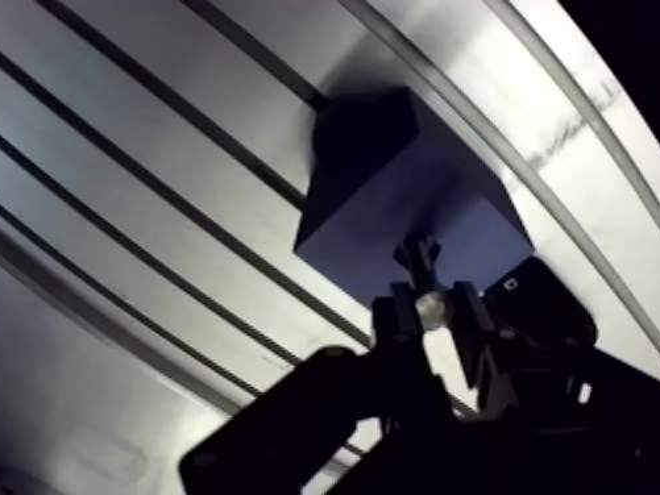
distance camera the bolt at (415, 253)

About 0.195 metres.

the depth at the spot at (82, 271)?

About 0.328 metres.

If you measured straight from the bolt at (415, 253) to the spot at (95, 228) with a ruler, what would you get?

About 0.213 metres.

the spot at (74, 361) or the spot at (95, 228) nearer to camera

The spot at (95, 228).

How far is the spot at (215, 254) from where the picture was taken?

About 0.305 metres.

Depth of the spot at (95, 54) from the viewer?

About 0.239 metres.

